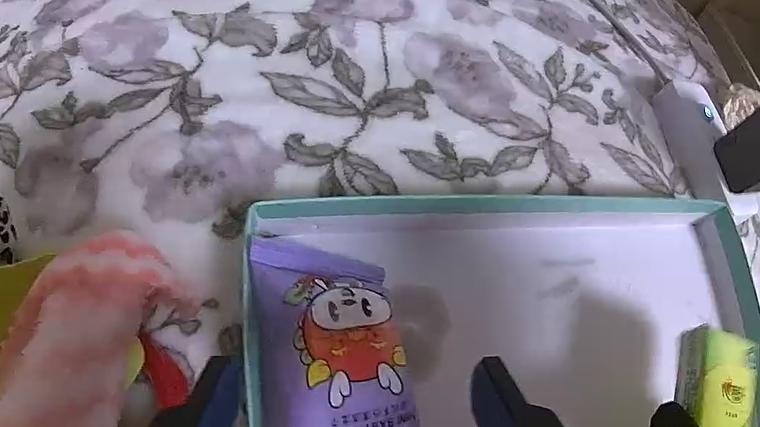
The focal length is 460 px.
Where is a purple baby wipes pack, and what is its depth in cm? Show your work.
Location: (331, 346)
Edge pixels: (262, 383), (402, 345)
Size in the image = √((402 − 262)² + (383 − 345)²) = 145 px
Actual size ≈ 5.4 cm
Distance = focal length × actual size ÷ size in the image = 460 × 5.4 ÷ 145 = 17.1 cm
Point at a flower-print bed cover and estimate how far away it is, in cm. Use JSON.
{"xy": [158, 81], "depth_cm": 23.4}
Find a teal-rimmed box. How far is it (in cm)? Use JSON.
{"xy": [715, 212], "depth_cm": 23.2}
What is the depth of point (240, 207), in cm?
21.3
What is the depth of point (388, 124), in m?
0.242
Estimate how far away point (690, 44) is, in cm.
34.8
